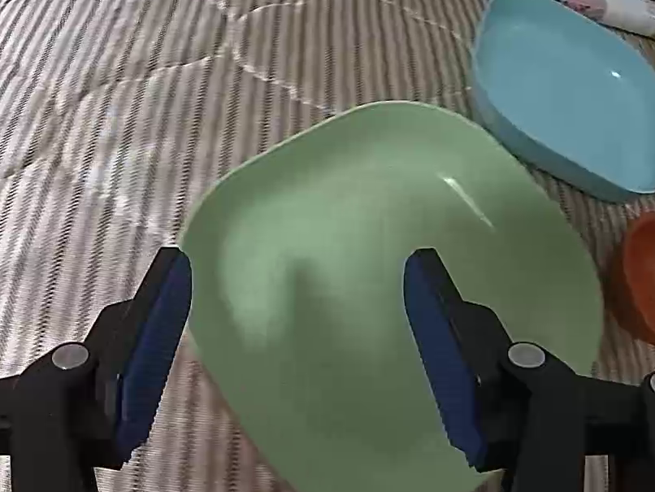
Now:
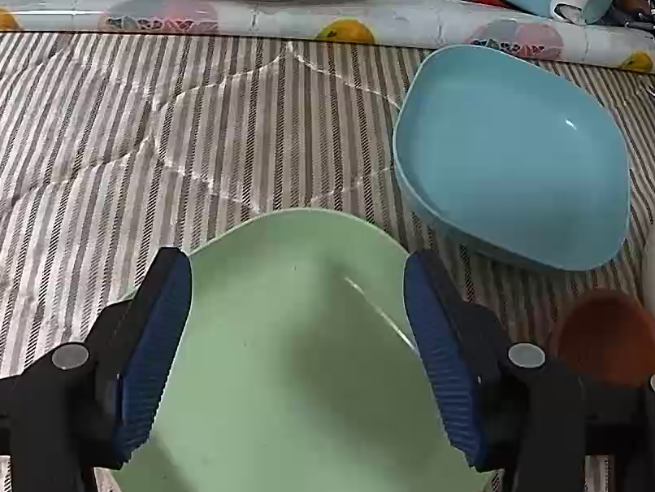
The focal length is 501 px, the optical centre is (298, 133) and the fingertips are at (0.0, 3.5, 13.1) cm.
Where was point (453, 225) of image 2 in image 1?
[528, 137]
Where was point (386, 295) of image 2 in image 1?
[477, 188]
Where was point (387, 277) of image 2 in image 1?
[481, 174]
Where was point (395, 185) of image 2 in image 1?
[468, 106]
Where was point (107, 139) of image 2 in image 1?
[184, 43]
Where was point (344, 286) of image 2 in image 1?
[436, 180]
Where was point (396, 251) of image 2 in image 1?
[490, 147]
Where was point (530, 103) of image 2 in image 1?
[583, 53]
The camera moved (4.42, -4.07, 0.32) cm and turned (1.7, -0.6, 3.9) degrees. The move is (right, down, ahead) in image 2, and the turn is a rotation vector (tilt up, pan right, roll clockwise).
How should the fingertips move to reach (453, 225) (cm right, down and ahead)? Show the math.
In image 1: (528, 137)
Lens distortion: noticeable, but triangulation still works here
Without the rotation = (528, 137) rotated by (-1.7, 0.6, -3.9) degrees = (535, 136)
Disparity in y = 136 - 225 = -89 px
Pixels from centre = 136 - 133 = 3 px
Depth = (focal length × move down - pixels from centre × move ahead) / disparity = (501 × (-4.07) - 3 × 0.32) / (-89) = (-2039.07 - 0.96) / (-89) = -2040.03 / (-89) = 22.9 cm
Right of the camera ≈ 7.4 cm
Down from the camera ≈ 4.4 cm
Offset = (right, down, depth) - fingertips = (7.4, 4.4, 22.9) - (0.0, 3.5, 13.1) = (7.4, 0.9, 9.8) cm
If I closed now, would that point be between the fingertips? no
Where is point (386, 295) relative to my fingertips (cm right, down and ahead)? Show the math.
In image 1: (477, 188)
Lens distortion: small
Without the rotation = (477, 188) rotated by (-1.7, 0.6, -3.9) degrees = (487, 191)
Disparity in y = 191 - 295 = -104 px
Pixels from centre = 191 - 133 = 58 px
Depth = (focal length × move down - pixels from centre × move ahead) / disparity = (501 × (-4.07) - 58 × 0.32) / (-104) = (-2039.07 - 18.56) / (-104) = -2057.63 / (-104) = 19.8 cm
Right of the camera ≈ 3.7 cm
Down from the camera ≈ 6.7 cm
Offset = (right, down, depth) - fingertips = (3.7, 6.7, 19.8) - (0.0, 3.5, 13.1) = (3.7, 3.2, 6.7) cm
If I closed now, would that point be between the fingertips? no
